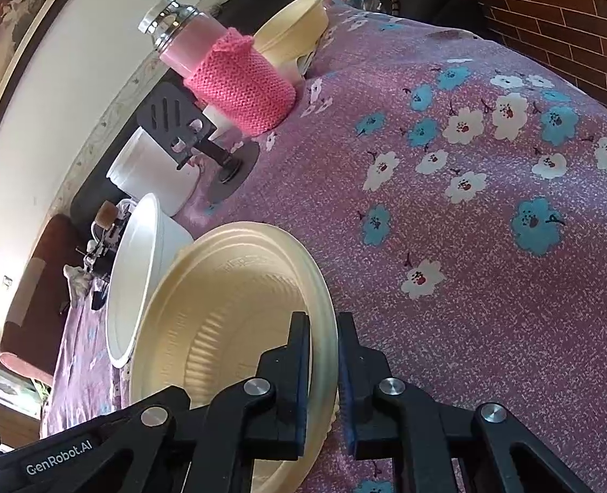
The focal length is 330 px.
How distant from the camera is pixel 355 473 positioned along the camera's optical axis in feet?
0.388

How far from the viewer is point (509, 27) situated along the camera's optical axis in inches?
25.65

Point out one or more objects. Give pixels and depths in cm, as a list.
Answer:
- bowl [223,338]: 19.4 cm

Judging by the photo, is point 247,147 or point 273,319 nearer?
point 273,319

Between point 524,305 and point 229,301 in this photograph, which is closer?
point 524,305

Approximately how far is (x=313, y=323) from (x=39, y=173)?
2.169m

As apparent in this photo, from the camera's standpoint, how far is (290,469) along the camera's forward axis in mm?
87

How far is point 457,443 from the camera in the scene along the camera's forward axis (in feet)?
0.202

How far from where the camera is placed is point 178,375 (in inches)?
7.36

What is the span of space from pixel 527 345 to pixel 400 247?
0.269 ft

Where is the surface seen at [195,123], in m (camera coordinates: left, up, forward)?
(0.113, 0.126, 0.313)

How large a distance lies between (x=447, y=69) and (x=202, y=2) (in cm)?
156.7

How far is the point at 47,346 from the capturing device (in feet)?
3.825

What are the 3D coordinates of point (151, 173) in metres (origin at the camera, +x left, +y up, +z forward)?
(0.189, 0.089, 0.373)

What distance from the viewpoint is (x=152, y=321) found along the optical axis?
0.189 meters

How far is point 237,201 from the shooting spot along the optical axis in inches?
11.98

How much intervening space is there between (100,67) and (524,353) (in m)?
1.861

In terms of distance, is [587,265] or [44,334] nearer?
[587,265]
